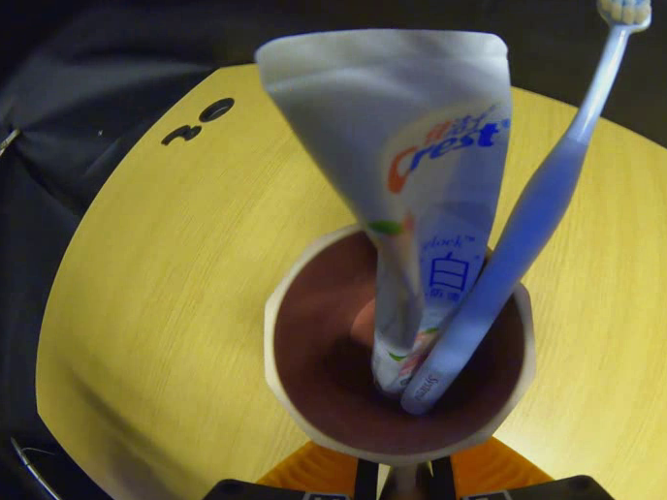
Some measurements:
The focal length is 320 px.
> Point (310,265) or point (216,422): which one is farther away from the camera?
point (216,422)
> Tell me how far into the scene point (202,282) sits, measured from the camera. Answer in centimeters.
25.3
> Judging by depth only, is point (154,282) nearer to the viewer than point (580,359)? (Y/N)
N.
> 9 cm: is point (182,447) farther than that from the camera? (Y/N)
Y.
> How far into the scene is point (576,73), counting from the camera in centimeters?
18.2
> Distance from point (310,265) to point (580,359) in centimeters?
20.1
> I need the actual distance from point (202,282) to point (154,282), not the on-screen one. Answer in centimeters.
6.6
